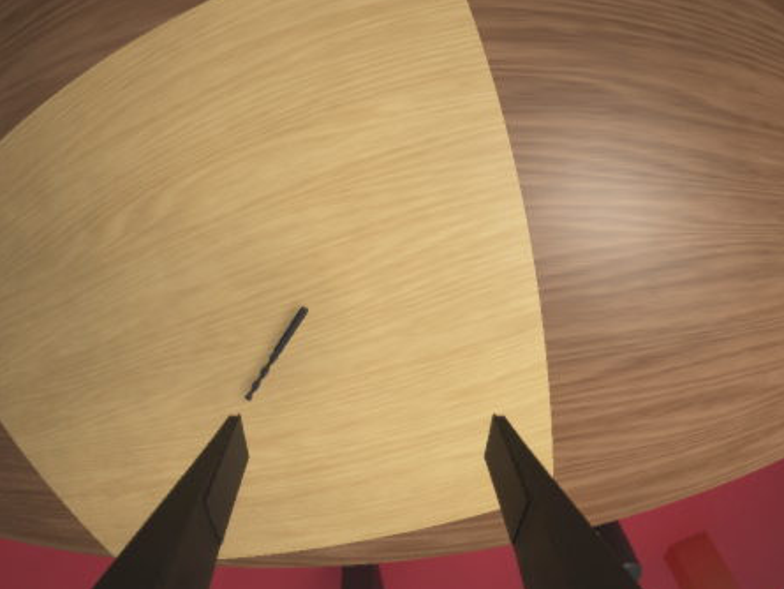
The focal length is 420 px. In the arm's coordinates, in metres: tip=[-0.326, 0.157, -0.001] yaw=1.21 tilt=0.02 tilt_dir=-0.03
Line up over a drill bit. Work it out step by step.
Drill bit: pixel (279, 350)
Where the gripper would land: (365, 322)
Offset right in the image: about -0.042 m
Offset up in the image: about -0.013 m
Image right, in the arm's axes = (cos(yaw), sin(yaw)) = (cos(1.21), sin(1.21)) = (0.353, 0.936)
Image up, in the arm's axes = (-sin(yaw), cos(yaw)) = (-0.936, 0.353)
Move = offset right * image right + offset up * image up = -0.042 * (0.353, 0.936) + (-0.013) * (-0.936, 0.353) = (-0.003, -0.044) m
Target = tip + move = (-0.326, 0.157) + (-0.003, -0.044) = (-0.329, 0.113) m
Length of the move = sqrt((-0.003)^2 + (-0.044)^2) = 0.044 m
Lined up before moving (within 0.02 m)? 0.044 >= 0.02, so no
